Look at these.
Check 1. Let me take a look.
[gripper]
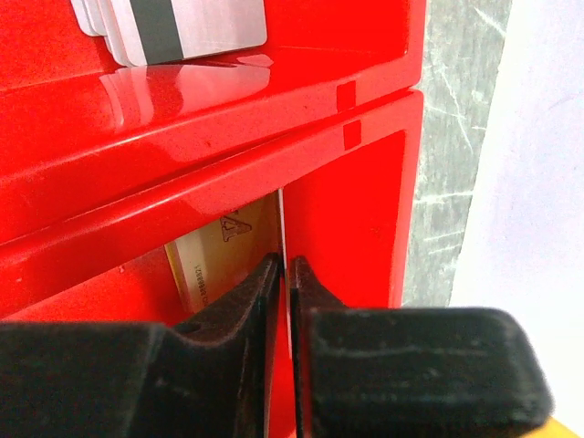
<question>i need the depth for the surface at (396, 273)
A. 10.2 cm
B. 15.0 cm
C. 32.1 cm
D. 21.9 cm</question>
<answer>B. 15.0 cm</answer>
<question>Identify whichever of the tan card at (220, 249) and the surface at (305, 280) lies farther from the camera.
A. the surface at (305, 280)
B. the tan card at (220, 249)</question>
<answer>B. the tan card at (220, 249)</answer>
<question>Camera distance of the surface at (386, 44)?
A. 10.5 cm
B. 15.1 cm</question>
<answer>A. 10.5 cm</answer>
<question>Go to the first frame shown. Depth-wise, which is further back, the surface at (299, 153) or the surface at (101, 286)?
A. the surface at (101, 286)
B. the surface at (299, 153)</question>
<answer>A. the surface at (101, 286)</answer>
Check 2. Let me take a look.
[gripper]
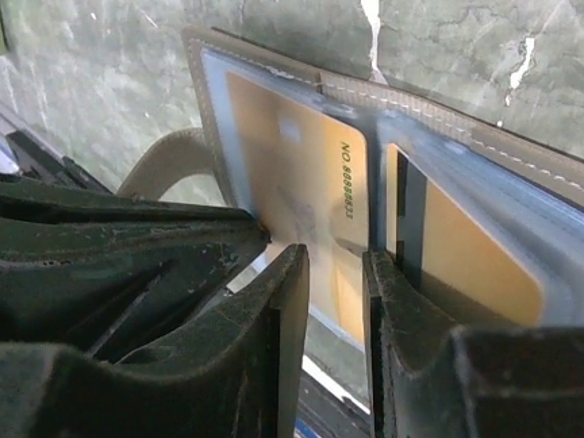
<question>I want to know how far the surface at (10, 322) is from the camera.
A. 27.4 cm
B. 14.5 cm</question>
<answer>B. 14.5 cm</answer>
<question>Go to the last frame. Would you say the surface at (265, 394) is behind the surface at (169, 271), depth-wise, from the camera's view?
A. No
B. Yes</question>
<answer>A. No</answer>
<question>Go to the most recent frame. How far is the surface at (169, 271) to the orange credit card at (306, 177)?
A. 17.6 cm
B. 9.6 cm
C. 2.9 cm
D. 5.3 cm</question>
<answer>D. 5.3 cm</answer>
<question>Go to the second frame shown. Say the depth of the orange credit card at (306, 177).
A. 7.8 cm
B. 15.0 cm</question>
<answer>B. 15.0 cm</answer>
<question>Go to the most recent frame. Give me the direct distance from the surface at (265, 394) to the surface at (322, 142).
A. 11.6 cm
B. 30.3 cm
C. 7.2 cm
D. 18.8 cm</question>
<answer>C. 7.2 cm</answer>
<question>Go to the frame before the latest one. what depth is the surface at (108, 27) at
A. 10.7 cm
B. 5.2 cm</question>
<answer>A. 10.7 cm</answer>
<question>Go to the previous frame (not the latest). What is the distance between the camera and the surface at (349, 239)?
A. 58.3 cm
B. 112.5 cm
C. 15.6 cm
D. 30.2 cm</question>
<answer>C. 15.6 cm</answer>
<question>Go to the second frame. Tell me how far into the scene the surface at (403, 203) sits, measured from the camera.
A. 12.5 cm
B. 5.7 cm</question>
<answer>A. 12.5 cm</answer>
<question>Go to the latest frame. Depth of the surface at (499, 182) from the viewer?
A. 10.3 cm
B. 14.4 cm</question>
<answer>A. 10.3 cm</answer>
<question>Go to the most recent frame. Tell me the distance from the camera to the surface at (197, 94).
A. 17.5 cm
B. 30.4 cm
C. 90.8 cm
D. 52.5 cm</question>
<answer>A. 17.5 cm</answer>
